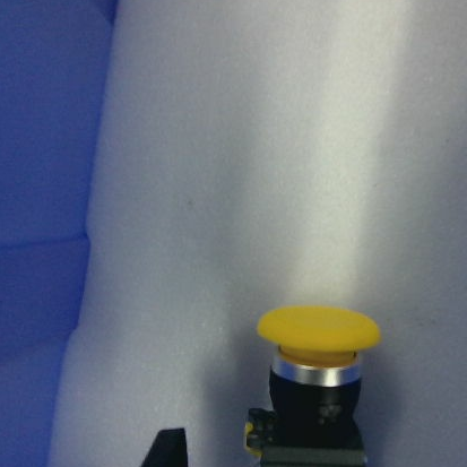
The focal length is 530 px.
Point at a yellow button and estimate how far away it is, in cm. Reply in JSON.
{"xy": [312, 335], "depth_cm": 16.9}
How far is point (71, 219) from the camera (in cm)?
17.9
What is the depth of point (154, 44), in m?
0.189
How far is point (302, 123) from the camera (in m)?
0.194
